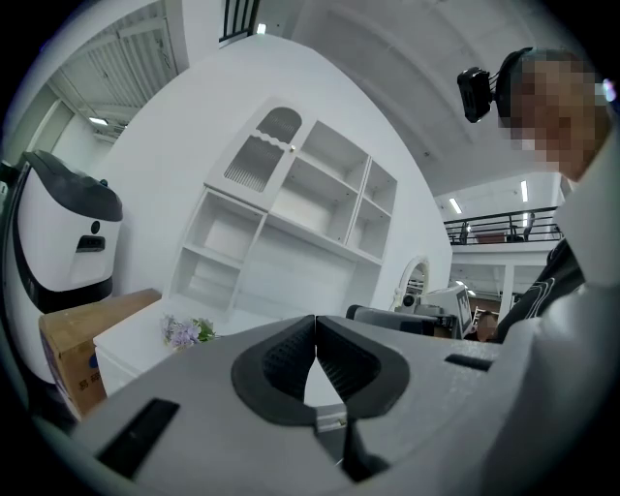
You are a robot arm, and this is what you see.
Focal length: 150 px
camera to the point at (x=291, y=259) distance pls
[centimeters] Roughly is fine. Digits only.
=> 87
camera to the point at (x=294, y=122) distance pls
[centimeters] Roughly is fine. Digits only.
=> 65
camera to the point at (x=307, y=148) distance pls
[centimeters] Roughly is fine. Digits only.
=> 91
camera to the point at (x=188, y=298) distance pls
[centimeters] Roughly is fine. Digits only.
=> 53
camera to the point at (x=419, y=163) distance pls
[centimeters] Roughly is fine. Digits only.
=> 380
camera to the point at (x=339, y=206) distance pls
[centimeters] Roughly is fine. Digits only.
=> 93
